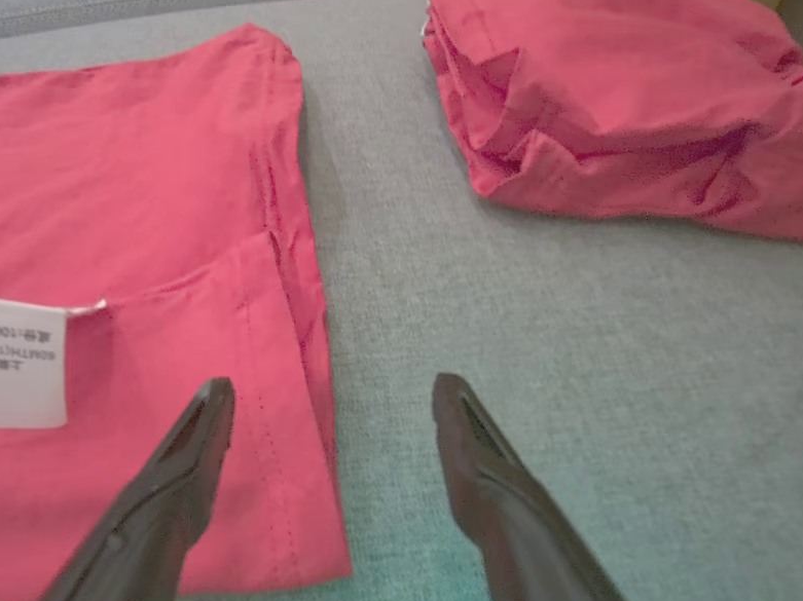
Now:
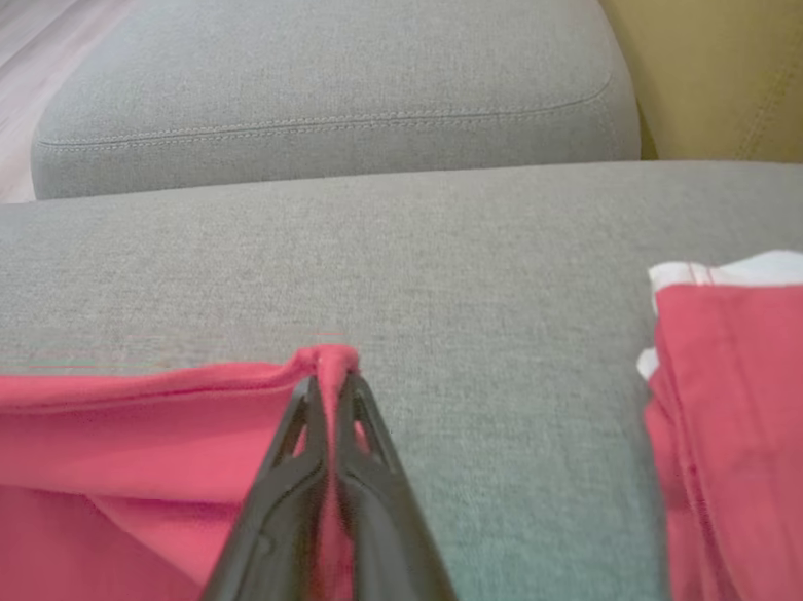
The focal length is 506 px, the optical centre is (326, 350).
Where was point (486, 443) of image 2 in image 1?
[332, 87]
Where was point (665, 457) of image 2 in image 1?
[431, 45]
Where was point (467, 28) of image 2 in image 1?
out of view
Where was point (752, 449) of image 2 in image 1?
[470, 15]
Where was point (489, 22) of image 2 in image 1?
out of view
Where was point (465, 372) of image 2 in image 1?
[314, 62]
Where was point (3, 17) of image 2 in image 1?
out of view
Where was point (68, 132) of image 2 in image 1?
out of view
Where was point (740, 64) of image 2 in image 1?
out of view
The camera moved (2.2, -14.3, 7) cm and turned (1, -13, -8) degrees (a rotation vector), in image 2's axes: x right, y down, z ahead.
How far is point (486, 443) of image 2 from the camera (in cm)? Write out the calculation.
In image 1: (332, 87)
Lens distortion: small
With the camera's turn undone = (332, 87) rotated by (-1, 13, 8) degrees = (486, 100)
Disparity in y = 100 − 443 = -343 px
Pixels from centre = 100 − 350 = -250 px
Depth = (focal length × move down − pixels from centre × move ahead) / disparity = (506 × (-14.3) − (-250) × 7) / (-343) = (-7235.8 − (-1750)) / (-343) = -5485.8 / (-343) = 16.0 cm
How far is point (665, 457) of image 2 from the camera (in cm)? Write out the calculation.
In image 1: (431, 45)
Lens distortion: small
With the camera's turn undone = (431, 45) rotated by (-1, 13, 8) degrees = (603, 58)
Disparity in y = 58 − 457 = -399 px
Pixels from centre = 58 − 350 = -292 px
Depth = (focal length × move down − pixels from centre × move ahead) / disparity = (506 × (-14.3) − (-292) × 7) / (-399) = (-7235.8 − (-2044)) / (-399) = -5191.8 / (-399) = 13.0 cm
